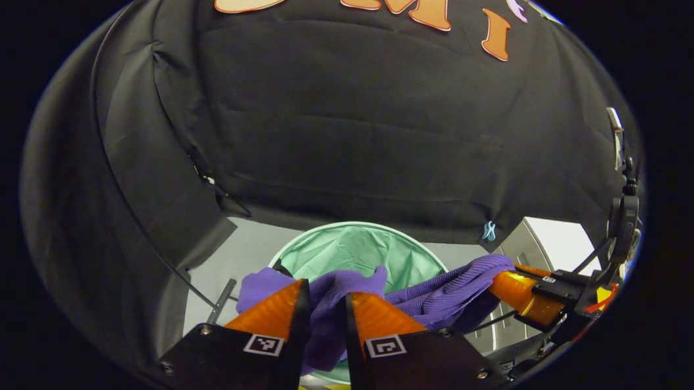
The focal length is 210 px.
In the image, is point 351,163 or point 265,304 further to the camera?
point 351,163

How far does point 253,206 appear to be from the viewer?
909 millimetres

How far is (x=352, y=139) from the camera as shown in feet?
2.17

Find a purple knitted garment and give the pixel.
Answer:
(436,292)

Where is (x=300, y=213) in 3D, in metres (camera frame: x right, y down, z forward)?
(-0.210, 0.094, 0.922)

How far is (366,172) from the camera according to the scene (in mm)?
759

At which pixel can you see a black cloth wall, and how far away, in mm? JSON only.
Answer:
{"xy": [338, 124], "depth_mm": 622}

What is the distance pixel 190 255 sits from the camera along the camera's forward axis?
0.72m

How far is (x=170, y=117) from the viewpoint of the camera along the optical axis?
1.591 ft

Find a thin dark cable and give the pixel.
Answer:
(134, 217)

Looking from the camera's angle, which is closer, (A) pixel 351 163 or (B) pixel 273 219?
(A) pixel 351 163

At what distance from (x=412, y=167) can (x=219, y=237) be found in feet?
3.06

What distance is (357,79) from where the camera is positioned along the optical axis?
1.691ft

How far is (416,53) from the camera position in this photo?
0.45 m

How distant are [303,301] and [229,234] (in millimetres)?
974

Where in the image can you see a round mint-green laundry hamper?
[364, 249]

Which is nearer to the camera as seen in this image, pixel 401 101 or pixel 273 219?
pixel 401 101

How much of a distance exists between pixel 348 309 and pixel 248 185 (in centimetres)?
82.9

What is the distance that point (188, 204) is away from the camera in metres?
0.68

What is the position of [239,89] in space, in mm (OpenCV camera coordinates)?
(-332, -380, 517)

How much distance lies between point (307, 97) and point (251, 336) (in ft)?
2.08
